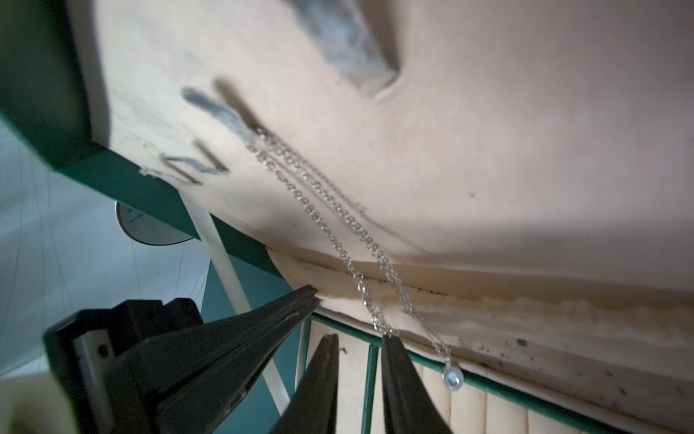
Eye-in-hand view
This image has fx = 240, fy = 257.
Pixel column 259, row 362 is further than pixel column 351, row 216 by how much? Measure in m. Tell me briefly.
by 0.030 m

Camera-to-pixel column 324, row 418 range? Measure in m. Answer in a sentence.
The camera is 0.065 m from pixel column 324, row 418.

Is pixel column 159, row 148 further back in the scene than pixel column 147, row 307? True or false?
False

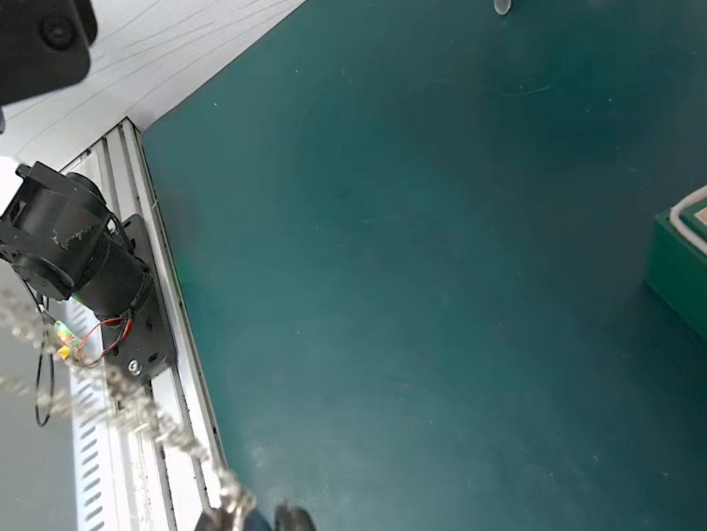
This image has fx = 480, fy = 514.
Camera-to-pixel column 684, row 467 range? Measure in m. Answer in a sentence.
The camera is 0.273 m from pixel column 684, row 467.

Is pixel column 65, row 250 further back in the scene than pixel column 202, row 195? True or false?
False

